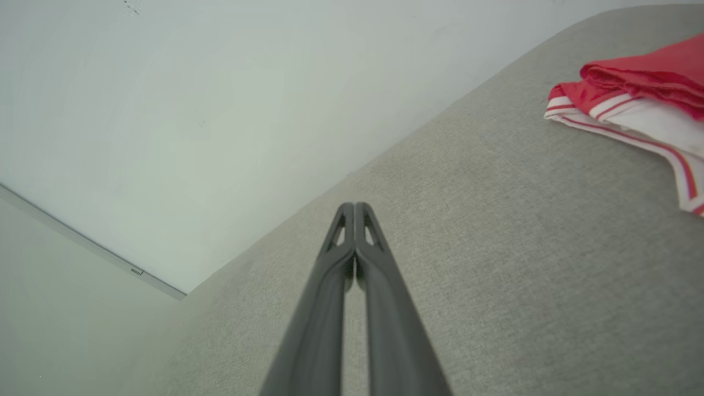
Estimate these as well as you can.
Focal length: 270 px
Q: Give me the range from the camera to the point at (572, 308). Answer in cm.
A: Around 14.7 centimeters.
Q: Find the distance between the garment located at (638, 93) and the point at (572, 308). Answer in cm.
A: Approximately 15.4 centimeters.
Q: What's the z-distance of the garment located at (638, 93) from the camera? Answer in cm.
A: That's 17.4 centimeters.
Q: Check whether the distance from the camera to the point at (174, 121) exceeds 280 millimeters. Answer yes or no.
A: yes
